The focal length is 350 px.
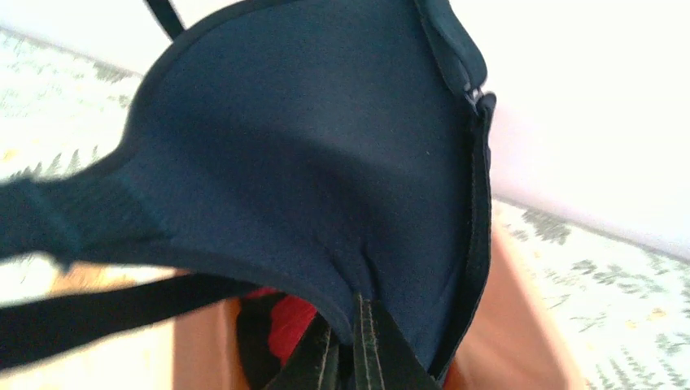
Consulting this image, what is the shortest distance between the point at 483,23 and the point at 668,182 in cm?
24.4

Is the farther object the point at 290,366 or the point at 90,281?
the point at 90,281

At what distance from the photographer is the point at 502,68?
0.301 m

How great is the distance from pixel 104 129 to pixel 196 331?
0.334 m

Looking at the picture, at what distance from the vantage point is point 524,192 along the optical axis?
41.3cm

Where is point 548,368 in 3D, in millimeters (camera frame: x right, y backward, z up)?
(107, -184, -91)

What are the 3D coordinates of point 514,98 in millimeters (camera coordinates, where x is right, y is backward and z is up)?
(155, -319, 92)

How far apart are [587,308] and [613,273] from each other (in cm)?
6.1

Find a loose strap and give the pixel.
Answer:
[98, 317]

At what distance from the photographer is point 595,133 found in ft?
1.046

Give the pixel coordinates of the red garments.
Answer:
(289, 317)

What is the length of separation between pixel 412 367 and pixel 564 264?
40.1cm

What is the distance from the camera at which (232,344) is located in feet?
0.875

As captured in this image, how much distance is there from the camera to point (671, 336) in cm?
35.0

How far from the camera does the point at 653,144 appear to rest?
30.8 centimetres

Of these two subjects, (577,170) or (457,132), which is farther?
(577,170)

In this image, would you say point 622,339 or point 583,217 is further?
point 583,217

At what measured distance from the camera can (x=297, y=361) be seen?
0.063 m

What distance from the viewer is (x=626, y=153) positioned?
325mm
